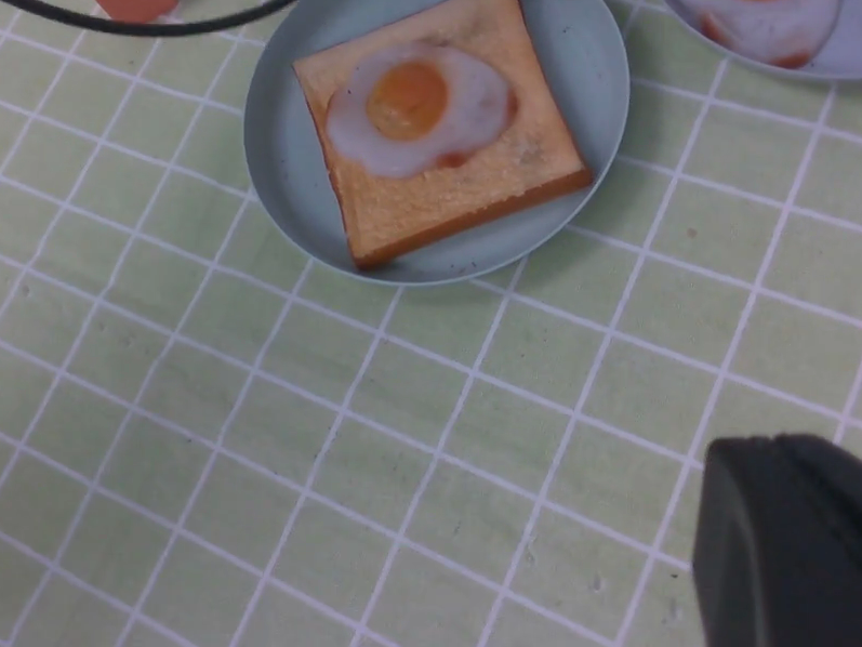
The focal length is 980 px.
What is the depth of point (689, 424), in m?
0.404
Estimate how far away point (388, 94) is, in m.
0.466
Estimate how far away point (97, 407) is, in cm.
47.8
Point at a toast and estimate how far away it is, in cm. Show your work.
Location: (403, 212)
Edges: (327, 171), (545, 80)
Span in pixels = √((545 - 327)² + (171 - 80)²) = 236 px
Actual span ≈ 10.9 cm
Distance = focal length × actual span / span in pixels = 980 × 10.9 / 236 = 45.3 cm
